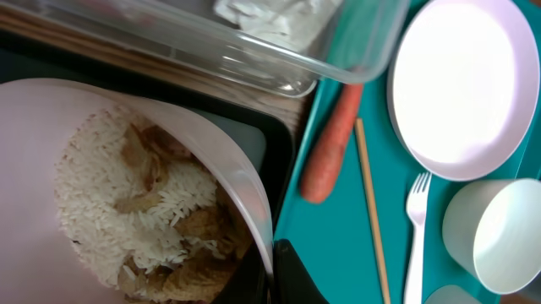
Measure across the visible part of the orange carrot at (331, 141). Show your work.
Physical size ~ 2.3 cm
Endpoints: (320, 136), (345, 147)
Size in pixels = sqrt((345 - 320)**2 + (147 - 136)**2) = 27 px
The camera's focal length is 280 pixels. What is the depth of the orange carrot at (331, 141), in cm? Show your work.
Distance = focal length * physical size / size in pixels = 280 * 2.3 / 27 = 23.9 cm
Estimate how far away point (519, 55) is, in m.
0.285
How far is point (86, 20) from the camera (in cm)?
19.0
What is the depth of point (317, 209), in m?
0.262
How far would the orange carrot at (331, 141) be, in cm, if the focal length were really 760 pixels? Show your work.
Distance = focal length * physical size / size in pixels = 760 * 2.3 / 27 = 64.7 cm
